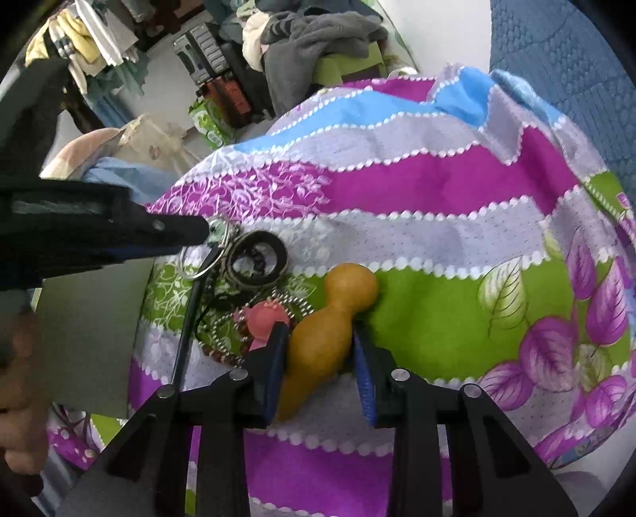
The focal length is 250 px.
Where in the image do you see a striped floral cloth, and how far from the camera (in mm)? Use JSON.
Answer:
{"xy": [417, 191], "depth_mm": 165}

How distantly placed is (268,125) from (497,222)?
1.51 m

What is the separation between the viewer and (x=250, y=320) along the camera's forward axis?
139mm

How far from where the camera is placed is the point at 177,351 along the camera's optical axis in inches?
6.07

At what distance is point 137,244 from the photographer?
9.4 cm

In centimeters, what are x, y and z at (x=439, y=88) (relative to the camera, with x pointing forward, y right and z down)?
(19.1, 13.6, -19.5)

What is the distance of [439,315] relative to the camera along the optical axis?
0.395 feet

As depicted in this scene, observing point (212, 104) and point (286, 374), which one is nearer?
point (286, 374)

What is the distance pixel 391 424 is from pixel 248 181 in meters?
0.23

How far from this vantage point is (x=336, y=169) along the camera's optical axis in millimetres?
206

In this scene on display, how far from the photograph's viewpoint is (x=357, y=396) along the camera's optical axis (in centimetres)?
11.0

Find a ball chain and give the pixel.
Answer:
[294, 302]

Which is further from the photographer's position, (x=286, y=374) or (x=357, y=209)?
(x=357, y=209)

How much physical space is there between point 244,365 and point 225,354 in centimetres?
7.1

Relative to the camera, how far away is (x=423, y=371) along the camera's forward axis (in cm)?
10.9

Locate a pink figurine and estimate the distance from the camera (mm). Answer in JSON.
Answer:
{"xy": [267, 316], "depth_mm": 139}

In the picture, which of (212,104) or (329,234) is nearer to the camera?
(329,234)

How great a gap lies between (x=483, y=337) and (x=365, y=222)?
0.11 meters

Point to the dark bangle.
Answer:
(256, 259)

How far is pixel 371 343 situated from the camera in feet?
0.32

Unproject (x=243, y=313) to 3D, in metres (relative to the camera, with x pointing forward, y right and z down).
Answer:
(0.153, -0.048, 0.031)
